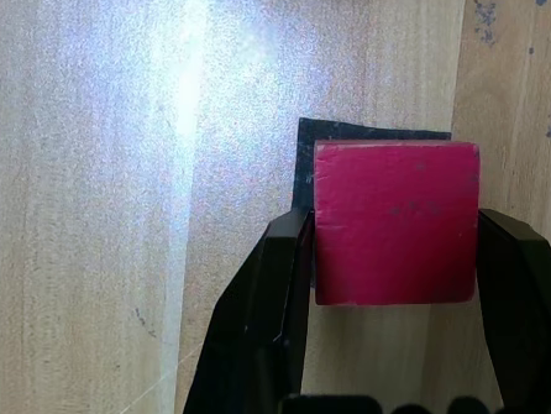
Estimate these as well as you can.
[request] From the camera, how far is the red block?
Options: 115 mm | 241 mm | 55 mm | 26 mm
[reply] 115 mm
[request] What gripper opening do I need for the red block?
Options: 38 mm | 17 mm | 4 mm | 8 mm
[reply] 38 mm
